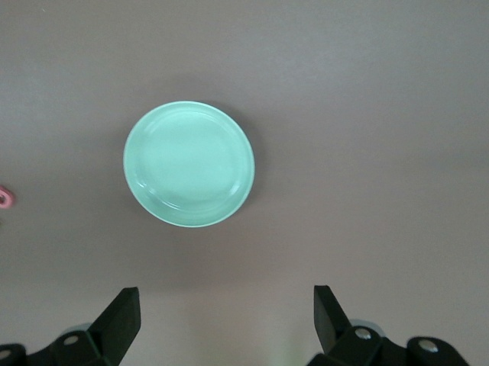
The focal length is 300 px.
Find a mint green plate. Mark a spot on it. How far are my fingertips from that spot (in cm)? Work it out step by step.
Where the fingertips would meet: at (226, 291), depth ≈ 16.4 cm
Mint green plate: at (189, 162), depth ≈ 47.0 cm
Ahead = object depth − fingertip depth = 47.0 − 16.4 = 30.6 cm
Right of the fingertips ≈ -8.0 cm
Down from the fingertips ≈ -9.5 cm
Distance = √(ahead² + right² + down²) = √(30.6² + (-8.0)² + (-9.5)²) = 33.0 cm
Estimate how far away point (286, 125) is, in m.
0.454
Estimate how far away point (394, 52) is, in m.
0.421
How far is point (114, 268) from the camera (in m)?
0.535
